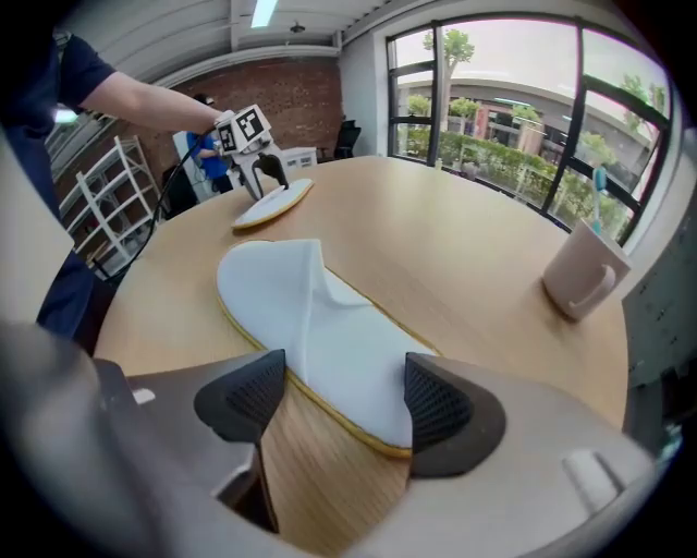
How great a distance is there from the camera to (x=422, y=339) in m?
0.116

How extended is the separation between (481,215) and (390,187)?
205 mm

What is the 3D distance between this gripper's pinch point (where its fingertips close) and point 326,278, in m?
0.072

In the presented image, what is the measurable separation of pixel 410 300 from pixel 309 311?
0.089 meters

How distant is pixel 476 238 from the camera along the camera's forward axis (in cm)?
20.1

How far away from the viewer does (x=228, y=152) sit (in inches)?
9.67

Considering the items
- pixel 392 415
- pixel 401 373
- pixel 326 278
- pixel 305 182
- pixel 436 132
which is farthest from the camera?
pixel 436 132

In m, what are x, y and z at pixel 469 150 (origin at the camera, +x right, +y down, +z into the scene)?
(1.566, -1.560, 1.493)

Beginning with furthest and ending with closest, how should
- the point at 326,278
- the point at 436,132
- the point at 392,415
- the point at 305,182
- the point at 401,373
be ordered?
the point at 436,132 > the point at 305,182 > the point at 326,278 > the point at 401,373 > the point at 392,415

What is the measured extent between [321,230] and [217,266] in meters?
0.162

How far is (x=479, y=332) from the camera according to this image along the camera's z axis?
0.367 ft

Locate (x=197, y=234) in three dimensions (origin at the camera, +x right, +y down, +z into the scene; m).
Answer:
(-0.332, -0.087, 0.286)

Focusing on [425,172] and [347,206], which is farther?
[425,172]

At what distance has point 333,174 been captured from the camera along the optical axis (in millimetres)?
466

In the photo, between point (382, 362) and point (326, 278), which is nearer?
point (382, 362)

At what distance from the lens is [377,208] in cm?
27.3

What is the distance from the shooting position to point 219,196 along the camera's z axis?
1.604 ft

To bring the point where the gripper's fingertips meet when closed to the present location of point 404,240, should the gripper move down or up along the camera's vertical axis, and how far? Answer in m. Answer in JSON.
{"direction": "up", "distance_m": 0.097}

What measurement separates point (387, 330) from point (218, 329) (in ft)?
0.515

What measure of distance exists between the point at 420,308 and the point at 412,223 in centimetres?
14.8

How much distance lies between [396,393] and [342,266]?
13.0 centimetres

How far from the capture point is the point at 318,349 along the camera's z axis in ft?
0.360

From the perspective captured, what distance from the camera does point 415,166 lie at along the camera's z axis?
51.5 centimetres

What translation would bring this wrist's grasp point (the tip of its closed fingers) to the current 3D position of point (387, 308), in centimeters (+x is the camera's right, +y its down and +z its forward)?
(4.2, -2.2, 3.3)

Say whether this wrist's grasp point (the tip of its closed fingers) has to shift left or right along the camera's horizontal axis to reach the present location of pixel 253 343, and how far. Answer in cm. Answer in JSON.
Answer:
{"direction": "left", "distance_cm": 7.3}

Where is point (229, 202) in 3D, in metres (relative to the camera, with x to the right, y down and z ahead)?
(-0.351, -0.215, 0.408)

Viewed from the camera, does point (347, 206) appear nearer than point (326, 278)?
No
